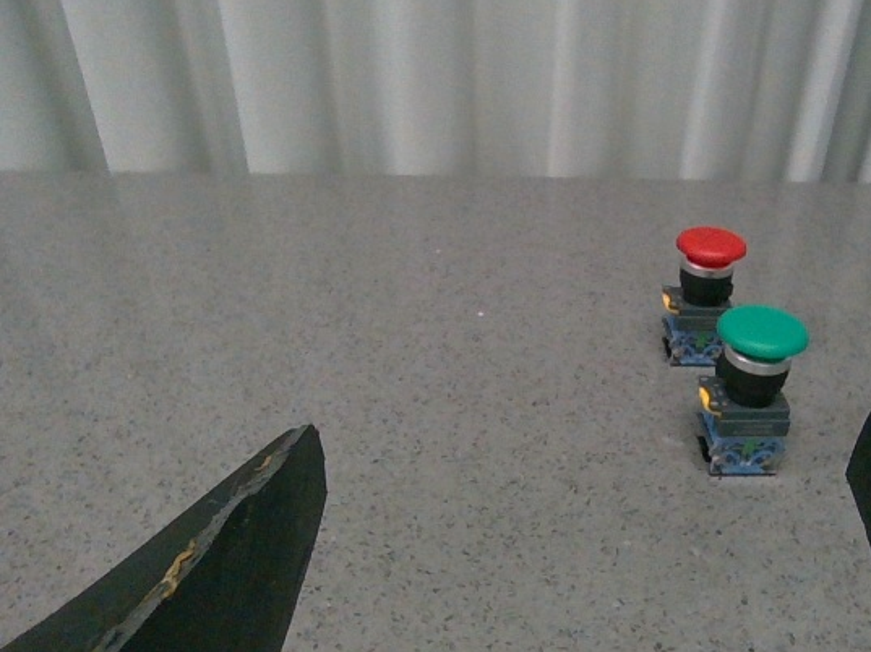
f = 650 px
Operator: How far off is the green button from the hand's fingertips? Measure in cm.
Robot: 19.8 cm
